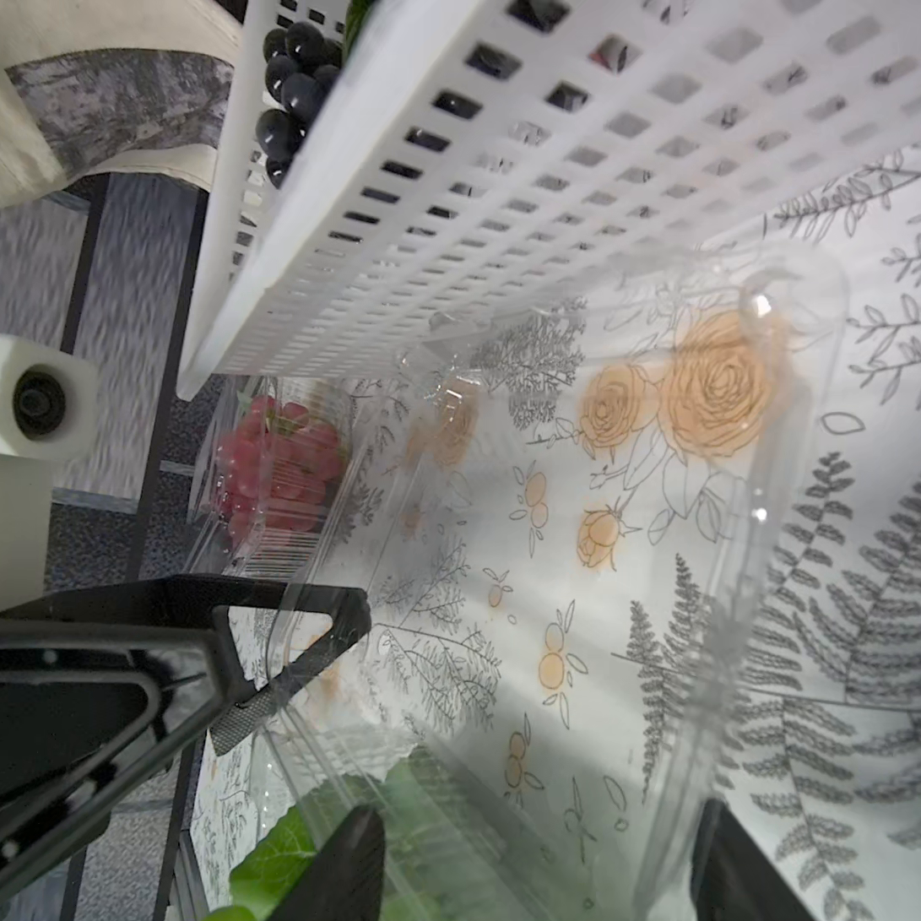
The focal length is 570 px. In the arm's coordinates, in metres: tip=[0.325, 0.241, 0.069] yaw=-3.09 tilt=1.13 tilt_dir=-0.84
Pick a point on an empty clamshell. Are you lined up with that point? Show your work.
Empty clamshell: at (677, 493)
Going straight down, the gripper lands at: (741, 803)
Gap right in the picture ≈ -0.009 m
Gap up in the picture ≈ 0.073 m
Picture right, in the arm's axes = (cos(yaw), sin(yaw)) = (cos(-3.09), sin(-3.09)) = (-0.999, -0.052)
Picture up, in the arm's axes = (-sin(yaw), cos(yaw)) = (0.052, -0.999)
Move = gap right × picture right + gap up × picture up = -0.009 × (-0.999, -0.052) + 0.073 × (0.052, -0.999) = (0.013, -0.072) m
Goal = tip + move = (0.325, 0.241) + (0.013, -0.072) = (0.338, 0.169) m
Length of the move = √(0.013² + (-0.072)²) = 0.073 m
Lined up (within 0.02 m)? 0.073 ≥ 0.02, so no
